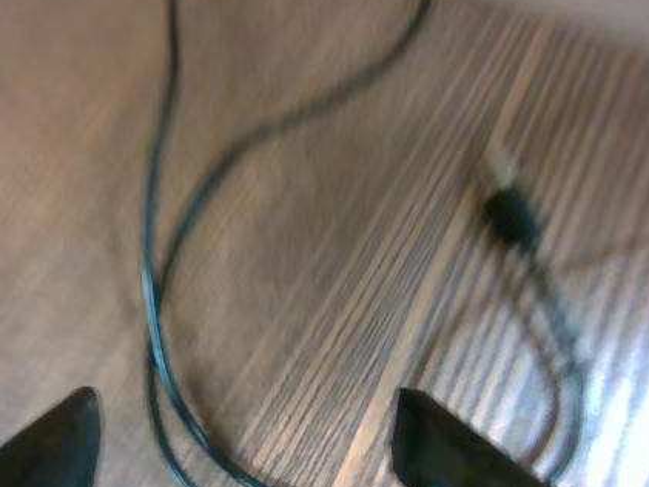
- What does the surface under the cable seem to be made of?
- Wood, or a wood-look material
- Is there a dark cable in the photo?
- Yes, a dark cable is in view.
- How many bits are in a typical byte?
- Eight bits
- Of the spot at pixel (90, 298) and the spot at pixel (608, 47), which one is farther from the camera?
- The spot at pixel (608, 47).
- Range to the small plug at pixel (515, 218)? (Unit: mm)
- 168 millimetres.
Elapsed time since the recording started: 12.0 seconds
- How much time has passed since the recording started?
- 12.0 seconds
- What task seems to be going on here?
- Possibly picking up or handling a cable
